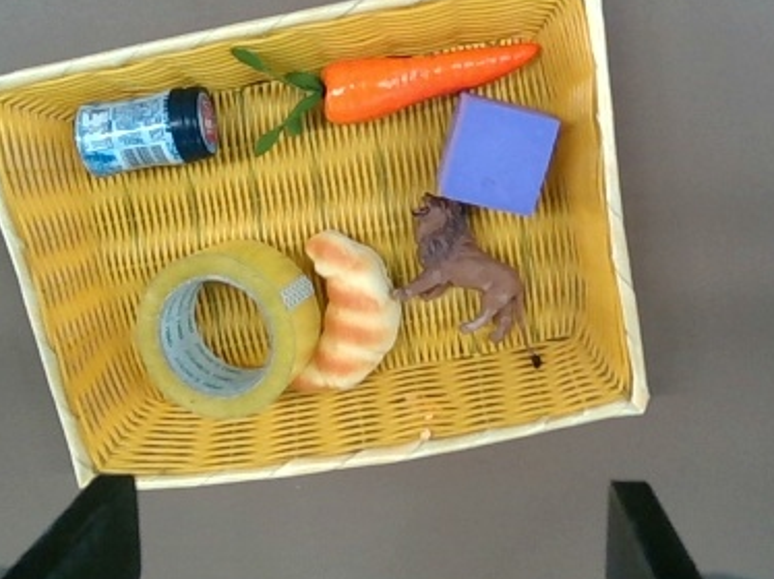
Comparing the tape and the yellow basket located at [90, 240], the physically smaller object is the tape.
In image terms, the vertical direction the yellow basket located at [90, 240] must move to reach the tape is down.
to get centred horizontally in the frame, the tape needs to go right.
The tape lies, in relation to the striped croissant toy, on the left side of it in the image.
For the yellow basket located at [90, 240] to get to the striped croissant toy, it must be dragged across the image to the right.
